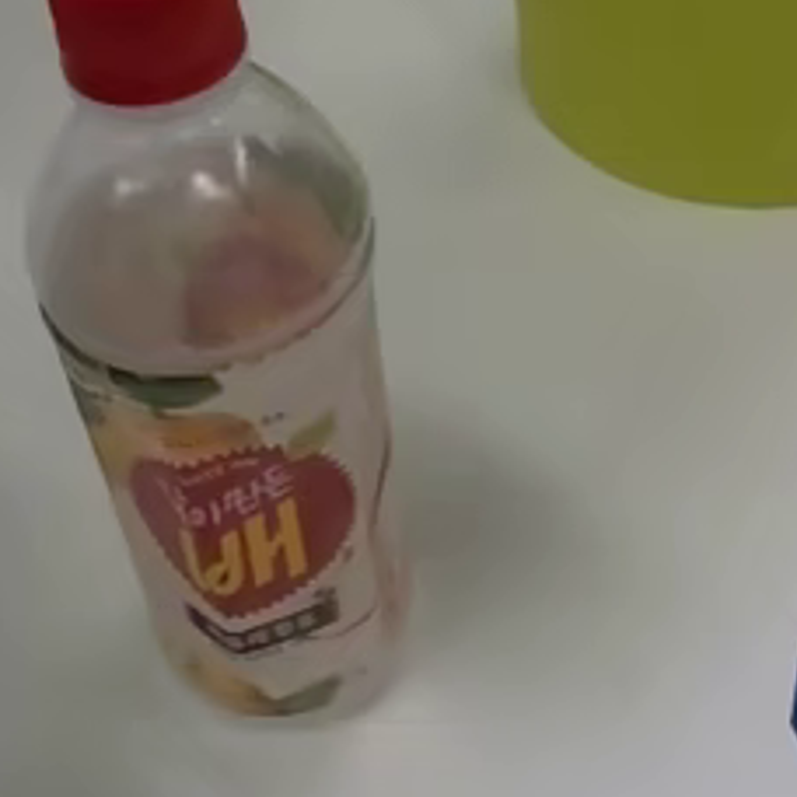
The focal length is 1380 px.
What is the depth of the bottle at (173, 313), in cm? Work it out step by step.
Actual size ≈ 6.2 cm
Edges: (49, 325), (370, 296)
Size in pixels = √((370 - 49)² + (325 - 296)²) = 322 px
Distance = focal length · actual size / size in pixels = 1380 · 6.2 / 322 = 26.6 cm
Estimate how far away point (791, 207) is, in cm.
46.5
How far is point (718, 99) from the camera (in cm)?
43.6
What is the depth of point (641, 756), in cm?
34.0
